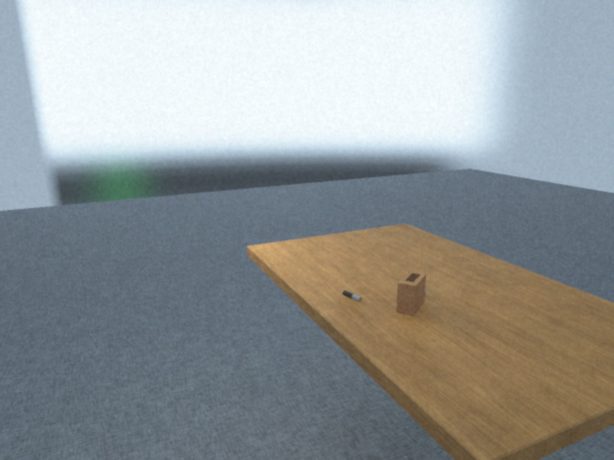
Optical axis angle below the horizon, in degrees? 16 degrees.
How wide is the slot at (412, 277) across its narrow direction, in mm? 16 millimeters.
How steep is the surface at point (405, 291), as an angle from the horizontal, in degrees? 90 degrees.
